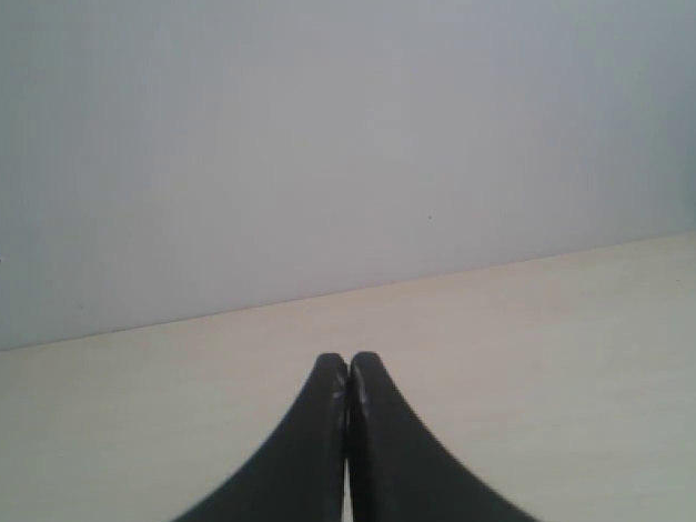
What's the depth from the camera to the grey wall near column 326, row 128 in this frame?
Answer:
23.6 inches
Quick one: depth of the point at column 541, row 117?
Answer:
23.5 inches
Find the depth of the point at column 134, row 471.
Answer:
18.1 inches
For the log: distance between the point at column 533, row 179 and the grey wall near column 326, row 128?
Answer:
9.6 inches
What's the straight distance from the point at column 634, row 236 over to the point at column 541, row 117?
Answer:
7.8 inches
